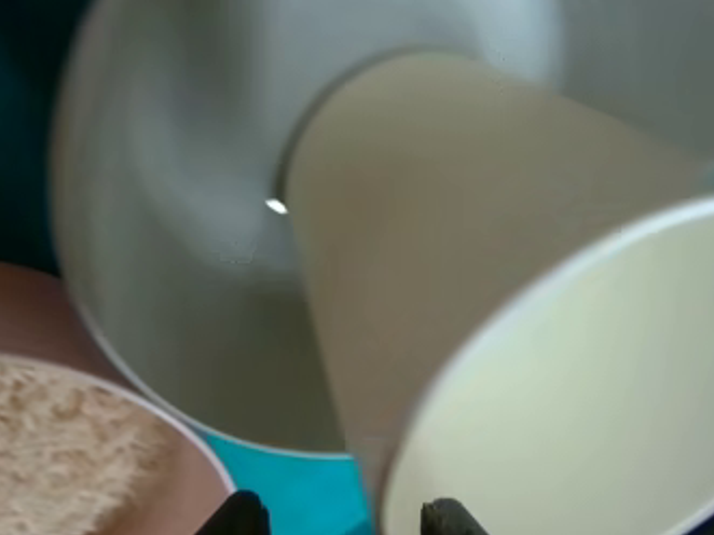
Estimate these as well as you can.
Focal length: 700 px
1. How much farther off is the spot at pixel 65,421 than the spot at pixel 443,516?
7.4 centimeters
2. How much farther off is the spot at pixel 255,389 than the spot at pixel 156,393?
2.1 centimeters
3. How much farther off is the spot at pixel 296,313 than the spot at pixel 145,95?
3.3 centimeters
